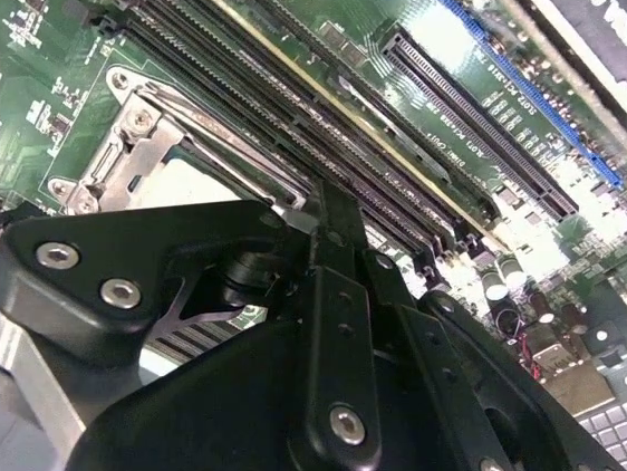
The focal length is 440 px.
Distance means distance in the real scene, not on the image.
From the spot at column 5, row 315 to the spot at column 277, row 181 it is 4 in.
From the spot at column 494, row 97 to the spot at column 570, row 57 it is 3 in.
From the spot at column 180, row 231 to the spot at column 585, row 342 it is 7 in.
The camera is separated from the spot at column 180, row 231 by 4 in.
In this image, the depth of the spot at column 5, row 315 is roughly 3 in.
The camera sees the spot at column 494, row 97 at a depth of 6 in.
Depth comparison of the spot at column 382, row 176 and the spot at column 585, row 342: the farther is the spot at column 585, row 342.
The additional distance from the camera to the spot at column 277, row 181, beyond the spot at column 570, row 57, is 4 in.
